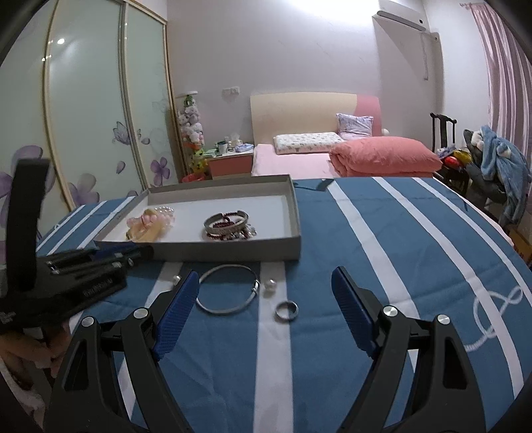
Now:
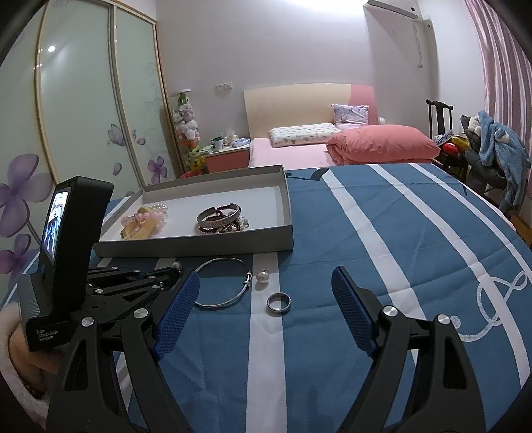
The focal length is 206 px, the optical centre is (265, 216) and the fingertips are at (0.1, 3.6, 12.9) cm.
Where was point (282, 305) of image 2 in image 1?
[289, 312]
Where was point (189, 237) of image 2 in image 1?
[196, 242]
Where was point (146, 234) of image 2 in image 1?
[152, 237]
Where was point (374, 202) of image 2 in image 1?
[378, 215]
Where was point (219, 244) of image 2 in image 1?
[227, 251]
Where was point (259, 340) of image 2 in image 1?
[267, 346]
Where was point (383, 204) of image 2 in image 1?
[387, 217]
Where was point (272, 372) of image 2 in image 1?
[279, 377]
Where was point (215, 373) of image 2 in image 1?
[224, 378]
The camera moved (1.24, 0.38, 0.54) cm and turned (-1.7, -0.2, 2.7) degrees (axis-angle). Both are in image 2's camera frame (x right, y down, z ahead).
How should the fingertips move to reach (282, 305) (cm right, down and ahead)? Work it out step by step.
Same point in image 1: (289, 312)
Lens distortion: too large to triangulate
Depth by eye ≈ 17.4 cm
Right of the camera ≈ 1.5 cm
Down from the camera ≈ 8.1 cm
Offset = (right, down, depth) − fingertips = (1.5, 8.1, 17.4) − (0.1, 3.6, 12.9) = (1.4, 4.5, 4.5) cm
Would closing now pinch that exact spot? no
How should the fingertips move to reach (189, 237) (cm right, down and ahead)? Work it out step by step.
Same point in image 1: (196, 242)
Lens distortion: too large to triangulate
Depth by eye ≈ 22.4 cm
Right of the camera ≈ -8.8 cm
Down from the camera ≈ 2.4 cm
Offset = (right, down, depth) − fingertips = (-8.8, 2.4, 22.4) − (0.1, 3.6, 12.9) = (-8.9, -1.2, 9.5) cm
Would closing now pinch that exact spot? no
